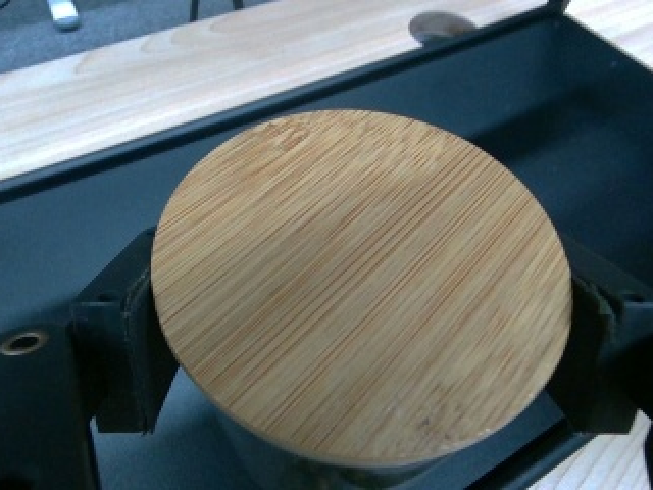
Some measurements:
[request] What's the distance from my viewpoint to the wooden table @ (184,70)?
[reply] Approx. 28 cm.
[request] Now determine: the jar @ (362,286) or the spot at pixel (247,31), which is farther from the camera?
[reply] The spot at pixel (247,31).
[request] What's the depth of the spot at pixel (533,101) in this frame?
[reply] Approx. 26 cm.
